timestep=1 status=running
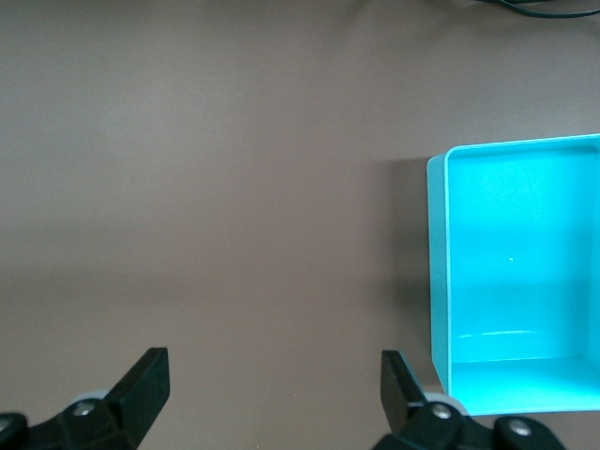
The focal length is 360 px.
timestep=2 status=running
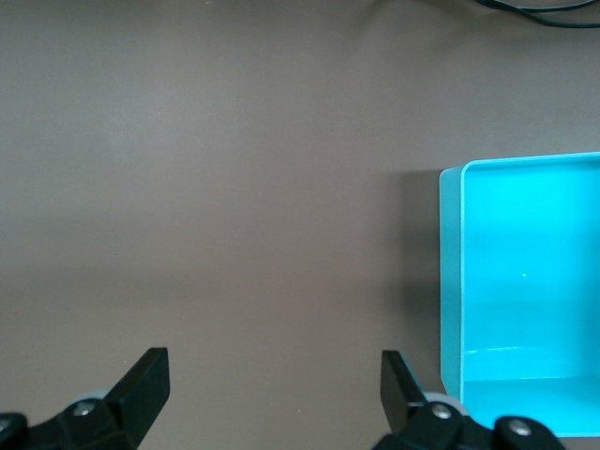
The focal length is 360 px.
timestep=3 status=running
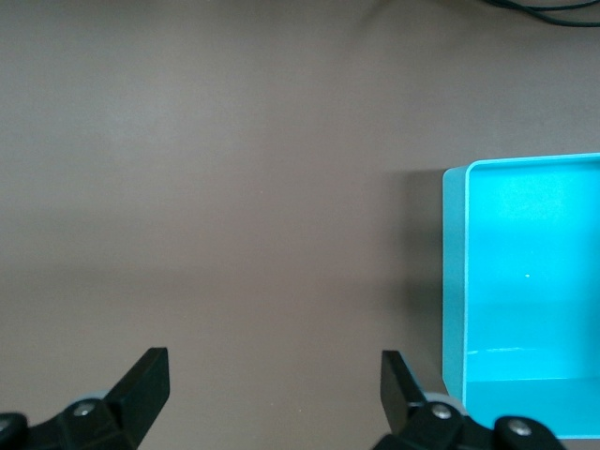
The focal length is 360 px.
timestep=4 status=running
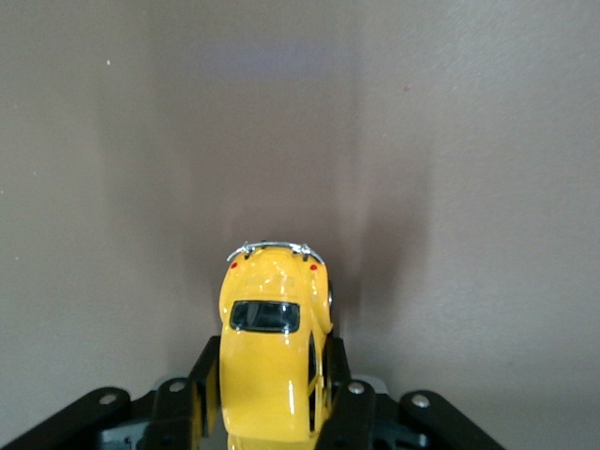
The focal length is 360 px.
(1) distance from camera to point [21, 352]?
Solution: approx. 19.9cm
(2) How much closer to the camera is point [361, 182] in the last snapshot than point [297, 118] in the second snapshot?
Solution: 31.9cm
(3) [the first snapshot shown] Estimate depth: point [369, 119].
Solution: approx. 47.9cm
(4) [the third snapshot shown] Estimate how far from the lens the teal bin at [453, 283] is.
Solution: approx. 43.7cm
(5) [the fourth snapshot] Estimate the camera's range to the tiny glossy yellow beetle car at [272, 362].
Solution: approx. 13.1cm
